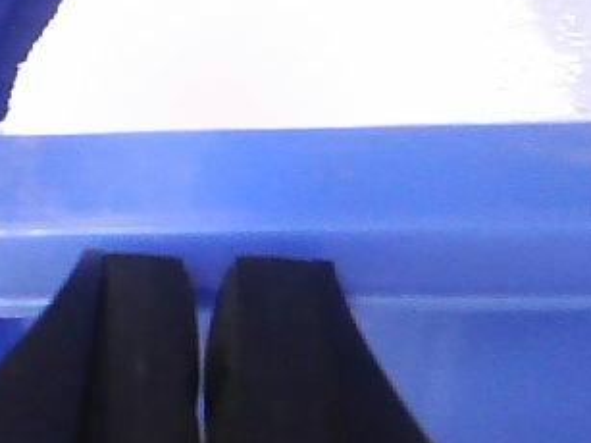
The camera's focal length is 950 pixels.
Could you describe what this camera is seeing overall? Two dark gripper fingers reach up from the bottom of the view in front of a smooth blue surface with pale horizontal lines across it. Above the blue is a very bright, washed-out white area, with a bit of dark blue in the top left corner. The picture is somewhat blurry, and it's hard to tell what the blue object is.
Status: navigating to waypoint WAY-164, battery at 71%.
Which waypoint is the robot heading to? WAY-164
please estimate depth for point x=214, y=351
Answer in cm. No need to be exact. Say it as you would aloud. eleven centimetres
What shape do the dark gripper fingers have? Tapered, with blunt, flat tips
Estimate the distance between the camera and point x=20, y=380. Answer in cm. No need to be exact. Say it as you would aloud. nine centimetres
please estimate depth for the point at x=393, y=214
Answer in cm. No need to be exact. Say it as you would aloud. eleven centimetres
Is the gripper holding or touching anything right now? I can't see anything held between the fingers, and it isn't clear whether they touch the blue surface behind them.
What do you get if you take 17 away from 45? Taking 17 away from 45 leaves 28.
